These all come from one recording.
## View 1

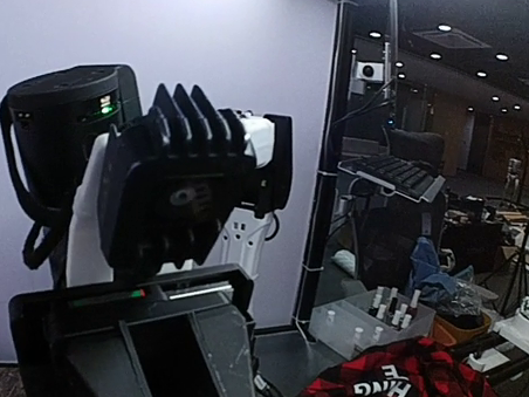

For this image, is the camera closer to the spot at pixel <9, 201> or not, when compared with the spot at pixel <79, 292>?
Nope.
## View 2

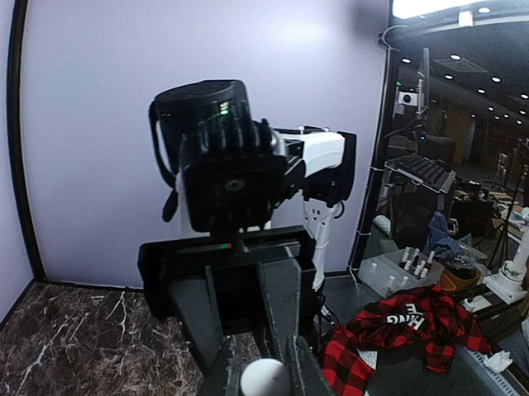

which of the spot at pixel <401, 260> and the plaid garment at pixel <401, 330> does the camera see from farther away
Probably the spot at pixel <401, 260>.
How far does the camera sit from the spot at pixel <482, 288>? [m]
0.757 m from the camera.
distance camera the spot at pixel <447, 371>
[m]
Somewhere near 0.465 m.
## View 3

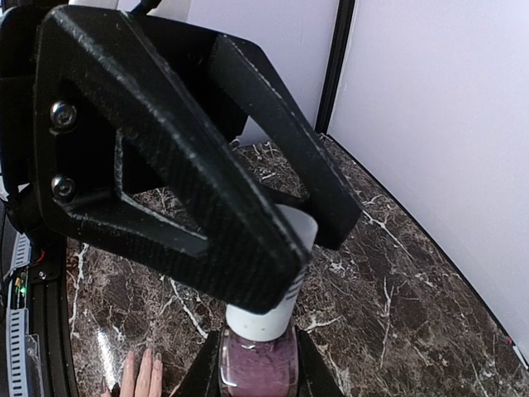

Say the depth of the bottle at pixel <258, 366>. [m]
0.066 m.
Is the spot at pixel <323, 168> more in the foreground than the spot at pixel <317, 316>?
Yep.
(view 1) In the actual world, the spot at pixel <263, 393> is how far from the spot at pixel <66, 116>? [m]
Somewhere around 0.591 m.
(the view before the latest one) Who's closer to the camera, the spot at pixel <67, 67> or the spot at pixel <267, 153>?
The spot at pixel <267, 153>.
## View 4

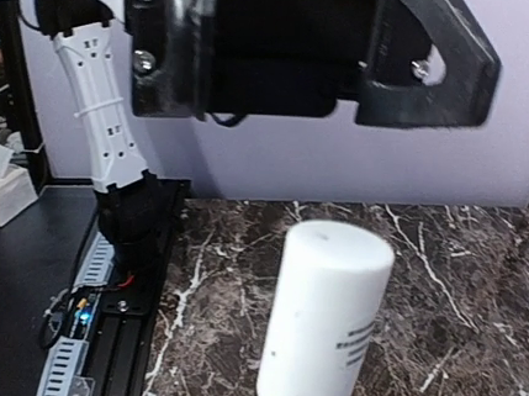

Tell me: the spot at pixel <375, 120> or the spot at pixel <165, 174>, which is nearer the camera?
The closer one is the spot at pixel <375, 120>.
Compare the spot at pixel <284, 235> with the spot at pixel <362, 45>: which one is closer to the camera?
Going with the spot at pixel <362, 45>.
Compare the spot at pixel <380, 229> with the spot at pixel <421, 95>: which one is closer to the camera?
The spot at pixel <421, 95> is in front.
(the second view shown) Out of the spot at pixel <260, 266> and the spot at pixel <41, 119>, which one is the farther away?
Probably the spot at pixel <41, 119>.
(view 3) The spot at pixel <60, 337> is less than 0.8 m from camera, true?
Yep.
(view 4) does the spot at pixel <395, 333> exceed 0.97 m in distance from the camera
Nope.
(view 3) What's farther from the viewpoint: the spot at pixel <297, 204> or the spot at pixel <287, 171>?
I think the spot at pixel <287, 171>.
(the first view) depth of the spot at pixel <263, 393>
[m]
0.619 m.
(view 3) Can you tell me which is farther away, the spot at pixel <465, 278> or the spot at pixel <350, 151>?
Farther: the spot at pixel <350, 151>
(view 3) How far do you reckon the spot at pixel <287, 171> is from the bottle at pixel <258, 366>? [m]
It comes to 0.610 m.
